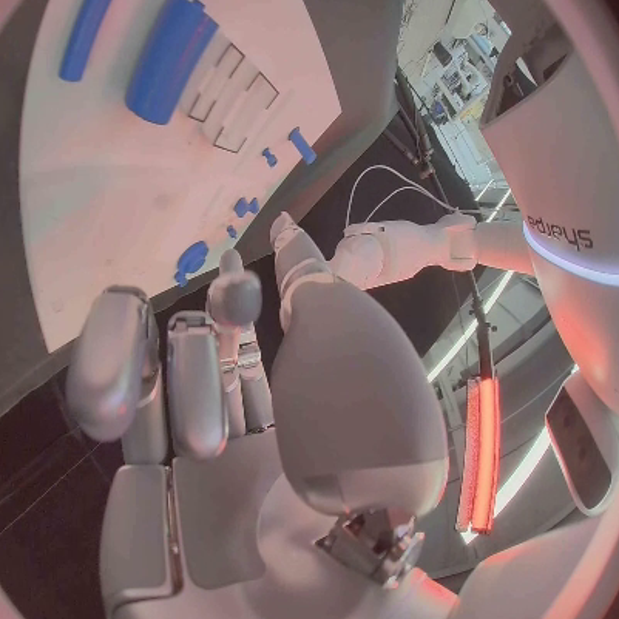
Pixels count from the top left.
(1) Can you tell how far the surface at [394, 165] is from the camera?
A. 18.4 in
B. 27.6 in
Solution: B. 27.6 in
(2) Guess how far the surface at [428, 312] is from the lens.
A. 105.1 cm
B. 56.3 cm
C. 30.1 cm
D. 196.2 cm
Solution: A. 105.1 cm
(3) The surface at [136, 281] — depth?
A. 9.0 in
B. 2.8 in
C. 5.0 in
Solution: A. 9.0 in
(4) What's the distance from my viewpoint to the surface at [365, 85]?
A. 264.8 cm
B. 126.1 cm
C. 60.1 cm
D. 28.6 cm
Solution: D. 28.6 cm
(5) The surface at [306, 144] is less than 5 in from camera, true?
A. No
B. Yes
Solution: A. No
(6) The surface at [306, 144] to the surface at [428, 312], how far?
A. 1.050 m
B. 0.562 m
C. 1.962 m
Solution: A. 1.050 m
